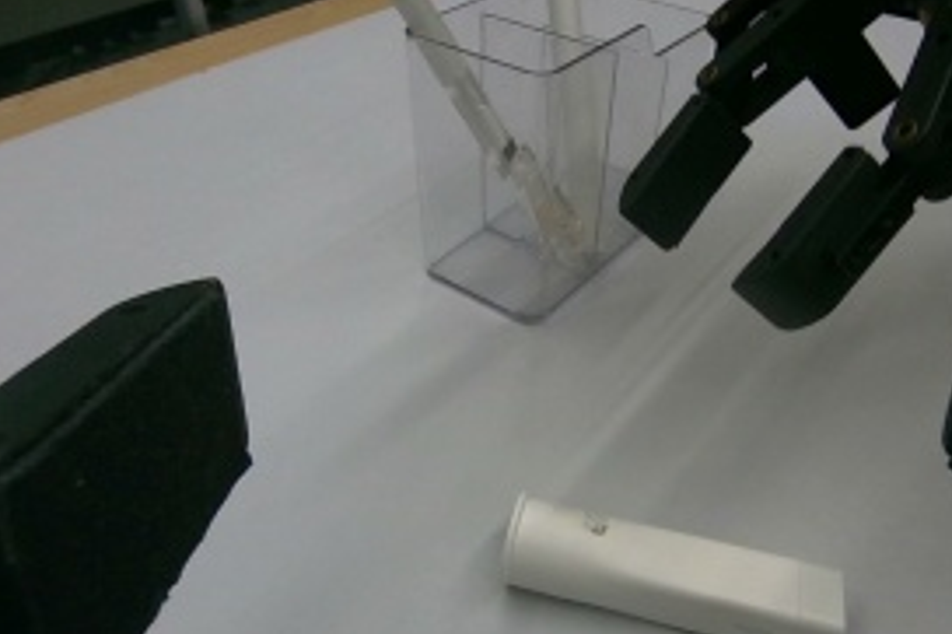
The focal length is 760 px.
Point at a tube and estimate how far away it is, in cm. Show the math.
Location: (673, 572)
Opposite edges: (505, 537), (844, 622)
Size in the image = √((844 − 505)² + (622 − 537)²) = 349 px
Real size ≈ 8.9 cm
Depth = focal length × real size / size in the image = 760 × 8.9 / 349 = 19.4 cm
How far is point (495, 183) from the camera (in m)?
0.272
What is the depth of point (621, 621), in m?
0.208
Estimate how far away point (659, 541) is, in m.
0.203
